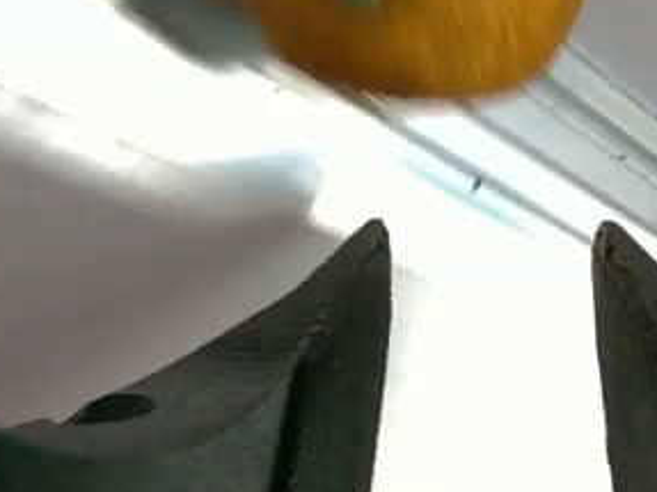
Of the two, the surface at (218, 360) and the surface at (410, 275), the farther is the surface at (410, 275).
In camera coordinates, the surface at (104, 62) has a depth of 6.5 inches.
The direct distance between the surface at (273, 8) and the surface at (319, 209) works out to 1.9 inches.
